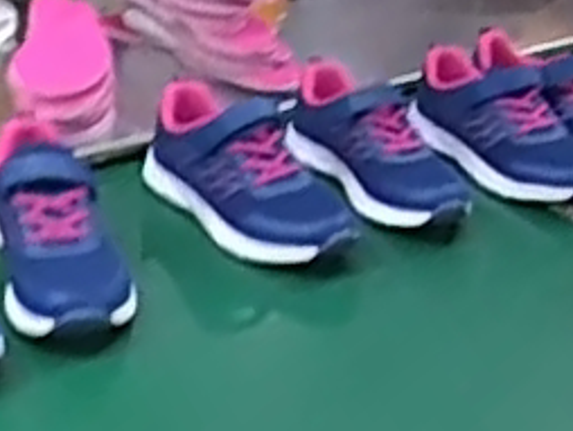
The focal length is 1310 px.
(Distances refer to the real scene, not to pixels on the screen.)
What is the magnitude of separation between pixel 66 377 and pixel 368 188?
0.325 m

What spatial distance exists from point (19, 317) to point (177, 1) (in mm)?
480

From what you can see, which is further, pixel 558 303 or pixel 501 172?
pixel 501 172

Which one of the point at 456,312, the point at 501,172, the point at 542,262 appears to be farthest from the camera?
the point at 501,172

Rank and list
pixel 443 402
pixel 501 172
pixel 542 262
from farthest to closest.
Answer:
pixel 501 172, pixel 542 262, pixel 443 402

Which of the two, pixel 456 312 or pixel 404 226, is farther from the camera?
pixel 404 226

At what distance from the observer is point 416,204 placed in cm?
107.7

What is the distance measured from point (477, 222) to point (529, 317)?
0.663ft

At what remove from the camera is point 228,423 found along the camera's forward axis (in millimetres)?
872

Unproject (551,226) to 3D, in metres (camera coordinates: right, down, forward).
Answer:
(0.230, 0.010, 1.122)

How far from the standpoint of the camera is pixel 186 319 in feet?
3.145

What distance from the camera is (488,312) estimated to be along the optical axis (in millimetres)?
937

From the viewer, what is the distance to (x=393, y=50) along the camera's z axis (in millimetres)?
1756

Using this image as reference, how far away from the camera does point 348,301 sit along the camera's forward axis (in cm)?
95.6

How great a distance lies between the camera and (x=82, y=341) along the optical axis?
92.5cm

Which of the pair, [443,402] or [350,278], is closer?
[443,402]

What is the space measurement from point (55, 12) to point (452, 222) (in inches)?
17.22

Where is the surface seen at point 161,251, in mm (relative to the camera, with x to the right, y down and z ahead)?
(-97, 28, 1027)

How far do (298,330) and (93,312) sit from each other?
14.5 centimetres

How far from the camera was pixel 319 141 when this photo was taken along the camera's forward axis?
115.9 centimetres

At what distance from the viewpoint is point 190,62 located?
1304 mm

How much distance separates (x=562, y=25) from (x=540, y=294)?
1103 mm

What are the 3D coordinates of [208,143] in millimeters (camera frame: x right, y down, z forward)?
(-62, -58, 1066)
